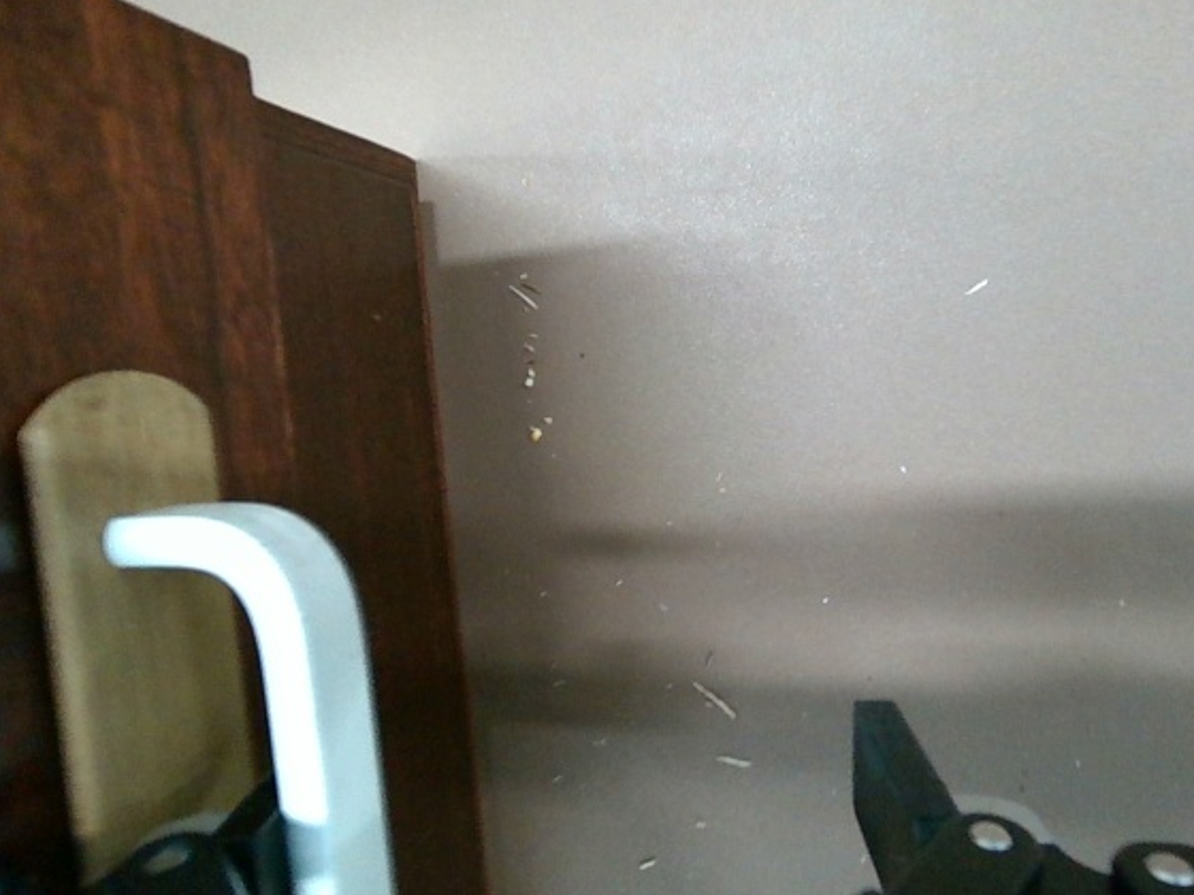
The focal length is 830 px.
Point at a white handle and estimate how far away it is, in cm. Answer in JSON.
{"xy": [293, 584], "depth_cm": 11.8}
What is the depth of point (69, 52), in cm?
13.3
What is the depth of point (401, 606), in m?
0.250
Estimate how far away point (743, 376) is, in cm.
25.1
